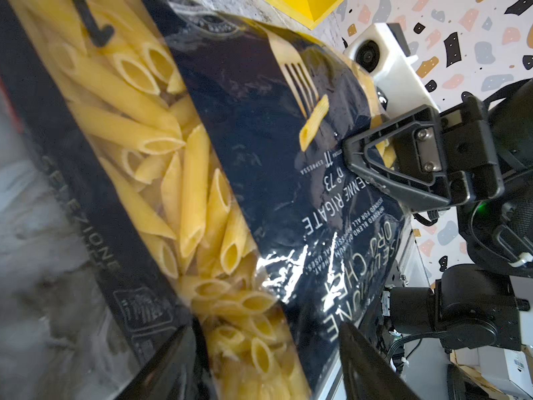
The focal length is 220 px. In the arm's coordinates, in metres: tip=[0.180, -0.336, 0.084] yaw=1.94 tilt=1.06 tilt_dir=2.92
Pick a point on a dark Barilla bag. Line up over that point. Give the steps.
Dark Barilla bag: pixel (324, 224)
Where the gripper would land: (184, 327)
Offset right in the image ≈ 0.017 m
Offset up in the image ≈ 0.046 m
Image right, in the arm's axes = (cos(yaw), sin(yaw)) = (cos(1.94), sin(1.94)) = (-0.361, 0.933)
Image up, in the arm's axes = (-sin(yaw), cos(yaw)) = (-0.933, -0.361)
Move = offset right * image right + offset up * image up = 0.017 * (-0.361, 0.933) + 0.046 * (-0.933, -0.361) = (-0.049, -0.001) m
New position = tip + move = (0.180, -0.336) + (-0.049, -0.001) = (0.131, -0.337) m
Length of the move = sqrt((-0.049)^2 + (-0.001)^2) = 0.049 m
Already lined up (within 0.02 m)? 0.049 >= 0.02, so no
